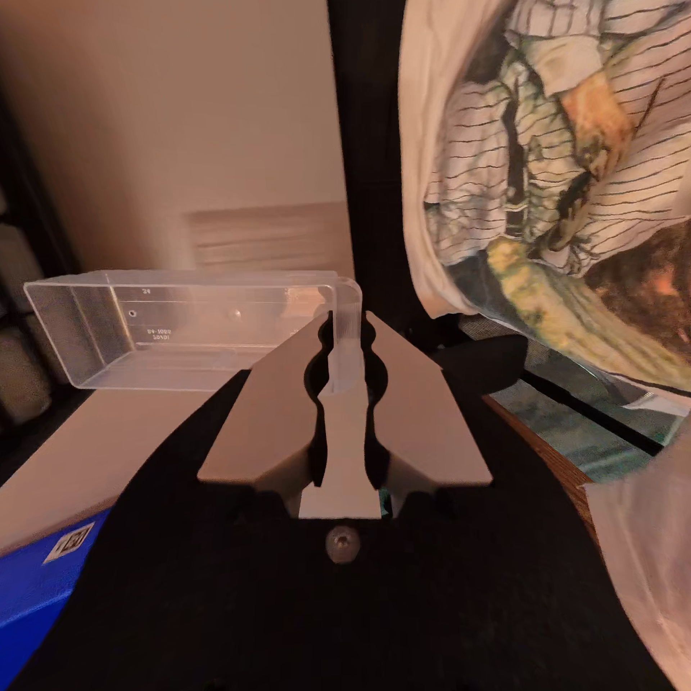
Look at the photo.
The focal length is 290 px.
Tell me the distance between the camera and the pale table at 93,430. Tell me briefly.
30.1 centimetres, roughly.
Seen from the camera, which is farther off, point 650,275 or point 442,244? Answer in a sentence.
The more distant is point 442,244.
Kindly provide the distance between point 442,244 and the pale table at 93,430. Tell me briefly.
Close to 42.2 centimetres.
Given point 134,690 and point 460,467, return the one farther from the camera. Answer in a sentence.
Point 460,467 sits farther back.
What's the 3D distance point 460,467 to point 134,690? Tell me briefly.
About 6.3 centimetres.
